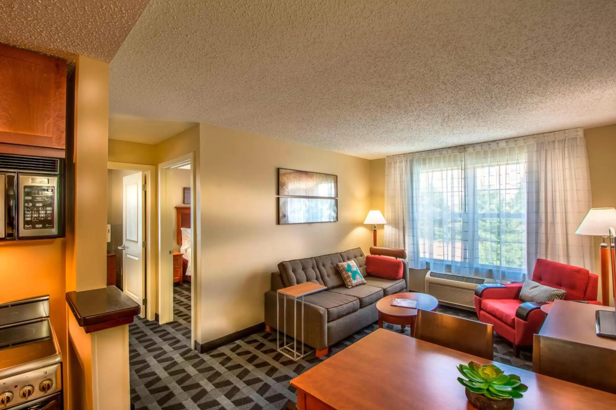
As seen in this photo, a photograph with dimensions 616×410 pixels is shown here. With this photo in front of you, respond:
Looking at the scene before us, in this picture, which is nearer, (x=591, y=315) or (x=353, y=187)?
(x=591, y=315)

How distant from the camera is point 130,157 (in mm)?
3748

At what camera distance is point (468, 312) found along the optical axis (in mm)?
4225

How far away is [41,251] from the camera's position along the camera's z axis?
5.30 feet

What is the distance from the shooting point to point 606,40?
166cm

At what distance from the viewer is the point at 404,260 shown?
458 cm

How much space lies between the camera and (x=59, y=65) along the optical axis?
1.54 meters

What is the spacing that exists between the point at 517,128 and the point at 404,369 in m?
3.51

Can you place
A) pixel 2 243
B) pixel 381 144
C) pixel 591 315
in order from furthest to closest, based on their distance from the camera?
pixel 381 144, pixel 591 315, pixel 2 243

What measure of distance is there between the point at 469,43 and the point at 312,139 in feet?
8.01

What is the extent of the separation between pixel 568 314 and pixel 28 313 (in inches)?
139

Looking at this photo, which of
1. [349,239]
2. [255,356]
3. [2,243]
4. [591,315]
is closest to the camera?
[2,243]

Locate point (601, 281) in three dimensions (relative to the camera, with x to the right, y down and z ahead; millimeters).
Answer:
(3127, 822, 3009)

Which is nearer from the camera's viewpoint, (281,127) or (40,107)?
(40,107)

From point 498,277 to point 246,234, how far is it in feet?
11.9

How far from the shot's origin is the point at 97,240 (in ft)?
5.13

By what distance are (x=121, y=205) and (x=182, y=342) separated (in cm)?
310

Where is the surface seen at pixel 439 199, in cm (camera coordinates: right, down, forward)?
(215, -9, 459)

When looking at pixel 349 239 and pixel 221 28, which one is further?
pixel 349 239

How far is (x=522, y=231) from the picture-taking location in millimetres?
3851

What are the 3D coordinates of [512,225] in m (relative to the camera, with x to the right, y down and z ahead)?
(2.85, 0.29, 3.92)

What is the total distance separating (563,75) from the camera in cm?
209

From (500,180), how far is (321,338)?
334cm
